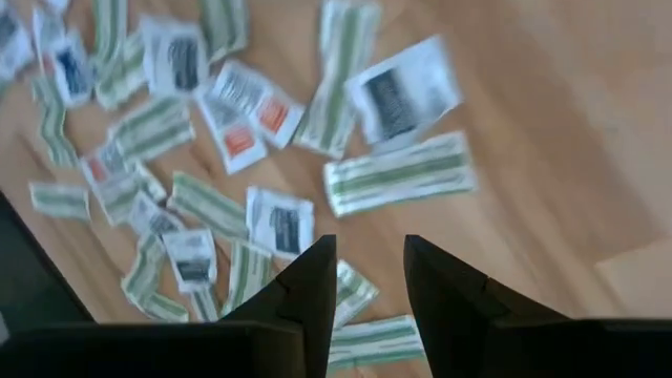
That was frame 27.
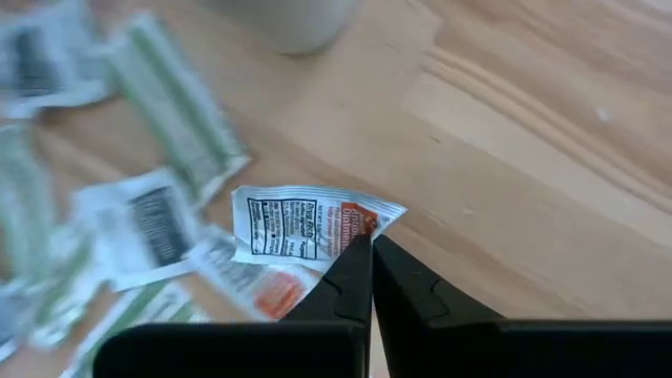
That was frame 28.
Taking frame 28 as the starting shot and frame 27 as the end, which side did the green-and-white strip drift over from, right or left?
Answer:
left
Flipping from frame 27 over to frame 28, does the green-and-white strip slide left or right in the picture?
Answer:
left
